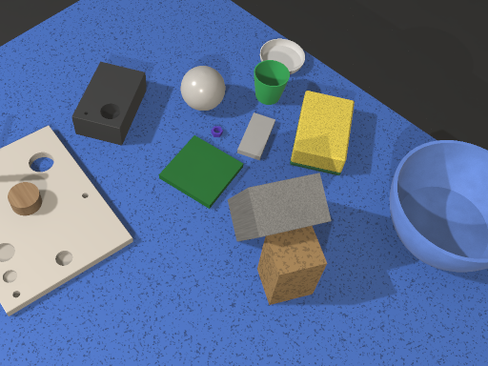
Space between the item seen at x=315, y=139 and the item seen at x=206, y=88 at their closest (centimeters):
10.1
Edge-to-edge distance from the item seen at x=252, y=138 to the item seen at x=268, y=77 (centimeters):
2.4
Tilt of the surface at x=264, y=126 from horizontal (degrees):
0
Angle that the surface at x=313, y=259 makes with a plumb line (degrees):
90
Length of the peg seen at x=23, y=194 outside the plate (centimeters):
1.7
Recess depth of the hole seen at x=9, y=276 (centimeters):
0.4
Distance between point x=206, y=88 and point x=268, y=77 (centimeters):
10.6
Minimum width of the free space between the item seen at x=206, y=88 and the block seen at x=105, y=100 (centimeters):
4.8
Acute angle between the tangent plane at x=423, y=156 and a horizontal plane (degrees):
80
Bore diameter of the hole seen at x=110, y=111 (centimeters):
2.4
